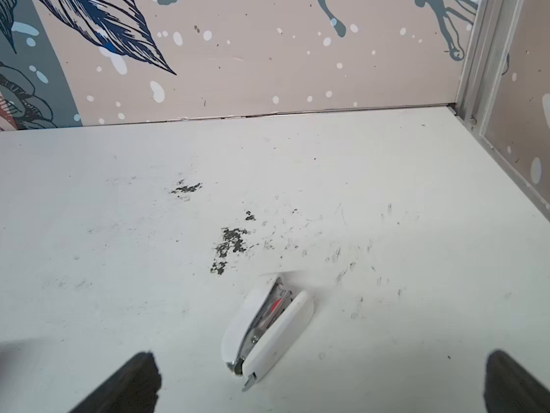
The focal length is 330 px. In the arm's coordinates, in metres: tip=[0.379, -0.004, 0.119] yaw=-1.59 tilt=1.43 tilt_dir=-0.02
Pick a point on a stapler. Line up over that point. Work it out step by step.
Stapler: pixel (271, 319)
Where the gripper would land: below the picture
Offset right in the picture ≈ -0.028 m
Offset up in the picture ≈ 0.071 m
Picture right, in the arm's axes = (cos(yaw), sin(yaw)) = (cos(-1.59), sin(-1.59)) = (-0.019, -1.000)
Picture up, in the arm's axes = (-sin(yaw), cos(yaw)) = (1.000, -0.019)
Move = offset right × picture right + offset up × picture up = -0.028 × (-0.019, -1.000) + 0.071 × (1.000, -0.019) = (0.072, 0.027) m
Goal = tip + move = (0.379, -0.004) + (0.072, 0.027) = (0.451, 0.023) m
Length of the move = √(0.072² + 0.027²) = 0.077 m
Lined up already (within 0.02 m)? 0.077 ≥ 0.02, so no
